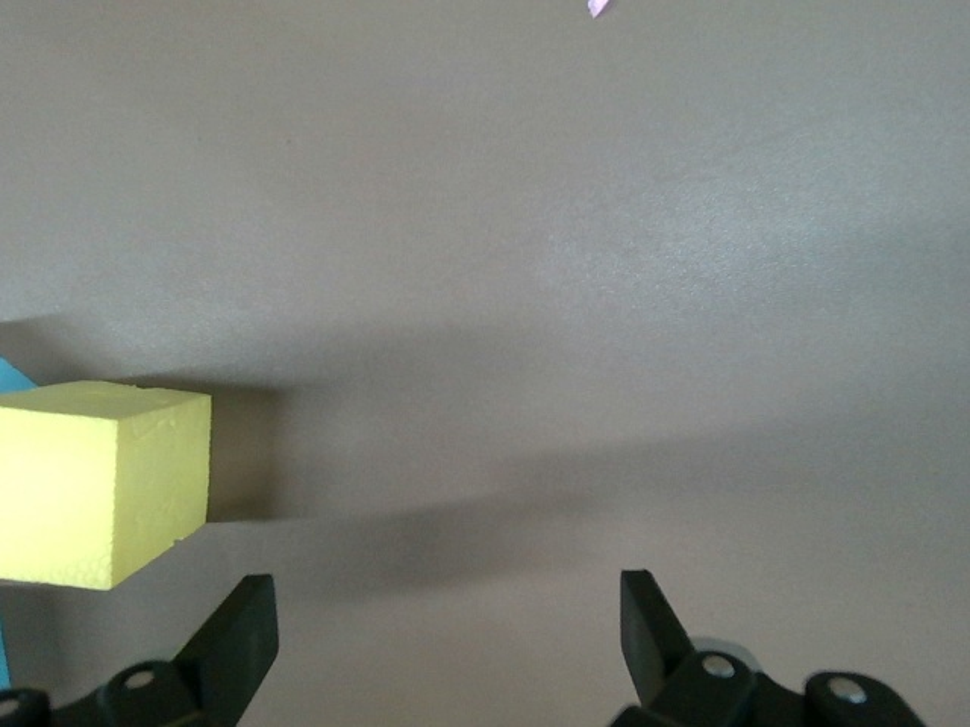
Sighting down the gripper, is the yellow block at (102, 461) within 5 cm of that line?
No.
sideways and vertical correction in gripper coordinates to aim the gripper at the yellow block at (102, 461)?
You'd move 11.8 cm to the left and 2.4 cm up.
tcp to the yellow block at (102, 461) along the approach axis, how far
3.5 cm in the pointing direction.
